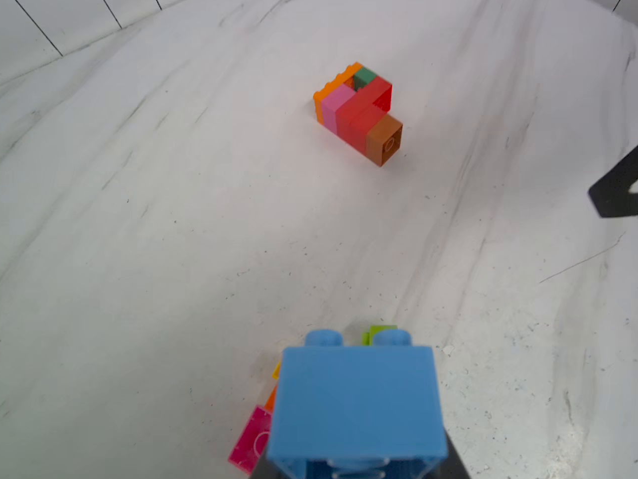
### Judging by depth only, is pixel column 396, row 25 nearer to the viewer than pixel column 455, row 103? Write 1 for yes and 0 for no.
0

### distance camera pixel column 64, row 2
Relative to the camera, pixel column 64, row 2 sits at a depth of 16.7 inches.

### Estimate the distance between the camera and pixel column 295, row 78.
Along the camera's viewing axis, pixel column 295, row 78 is 14.8 inches out.

### How far is pixel column 275, row 191 from me, looking through this camera?
Pixel column 275, row 191 is at a depth of 12.4 inches.

### Say whether pixel column 433, row 468 is located less than 1 inch from the camera that shot this. Write 1 for yes and 0 for no.
0

### If I drew a straight line from pixel column 275, row 191 to pixel column 455, row 103, how long would it be?
A string stretched from pixel column 275, row 191 to pixel column 455, row 103 would measure 8.3 inches.

